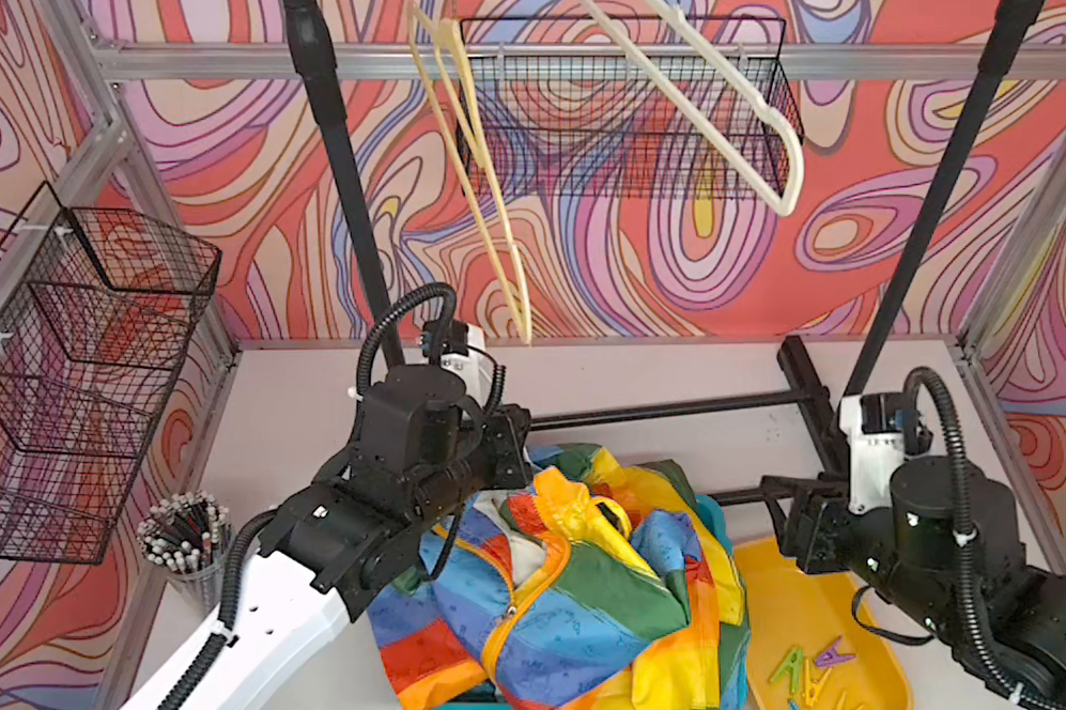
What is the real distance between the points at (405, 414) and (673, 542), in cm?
28.0
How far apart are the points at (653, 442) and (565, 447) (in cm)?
24.8
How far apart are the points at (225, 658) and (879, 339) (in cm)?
76.6
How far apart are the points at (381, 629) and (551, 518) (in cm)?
23.5
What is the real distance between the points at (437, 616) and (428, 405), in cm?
28.5
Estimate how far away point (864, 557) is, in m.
0.57
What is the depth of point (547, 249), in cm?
114.0
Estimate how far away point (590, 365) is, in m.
1.21
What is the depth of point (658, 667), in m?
0.73
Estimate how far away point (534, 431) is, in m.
1.08
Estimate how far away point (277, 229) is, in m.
1.11
